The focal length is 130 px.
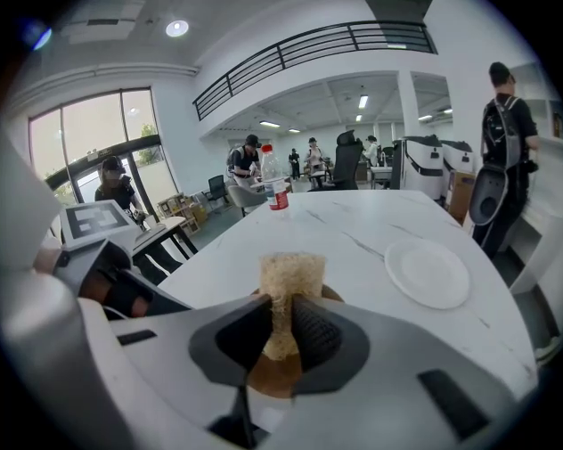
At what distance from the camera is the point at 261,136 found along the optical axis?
194.43 inches

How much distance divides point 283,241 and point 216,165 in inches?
186.66

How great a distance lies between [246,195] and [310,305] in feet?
4.555

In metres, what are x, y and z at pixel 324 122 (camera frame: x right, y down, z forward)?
(1.824, -4.401, 4.792)

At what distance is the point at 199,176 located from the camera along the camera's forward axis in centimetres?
360.4

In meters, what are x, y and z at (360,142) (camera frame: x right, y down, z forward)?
(0.845, -0.900, 1.190)

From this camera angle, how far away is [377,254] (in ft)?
0.690

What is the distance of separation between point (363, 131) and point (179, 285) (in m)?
7.403

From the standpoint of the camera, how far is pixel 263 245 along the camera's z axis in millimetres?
320

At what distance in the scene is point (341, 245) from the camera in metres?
0.258

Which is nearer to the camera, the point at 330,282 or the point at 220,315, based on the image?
the point at 220,315

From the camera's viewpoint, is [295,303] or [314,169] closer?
[295,303]

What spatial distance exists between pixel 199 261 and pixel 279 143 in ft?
20.459

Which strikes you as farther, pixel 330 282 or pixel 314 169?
pixel 314 169

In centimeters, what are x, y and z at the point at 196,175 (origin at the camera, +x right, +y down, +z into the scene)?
(-253.9, -149.4, 350.8)

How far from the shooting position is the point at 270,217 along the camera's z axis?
0.458 m

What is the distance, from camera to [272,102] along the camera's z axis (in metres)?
2.862

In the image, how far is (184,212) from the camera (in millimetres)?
2490

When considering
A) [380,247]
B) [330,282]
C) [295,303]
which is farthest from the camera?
[380,247]

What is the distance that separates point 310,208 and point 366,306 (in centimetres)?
35.3

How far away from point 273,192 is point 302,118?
5608mm

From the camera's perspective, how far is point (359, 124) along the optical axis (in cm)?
469.7

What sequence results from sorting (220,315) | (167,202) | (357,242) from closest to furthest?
(220,315)
(357,242)
(167,202)
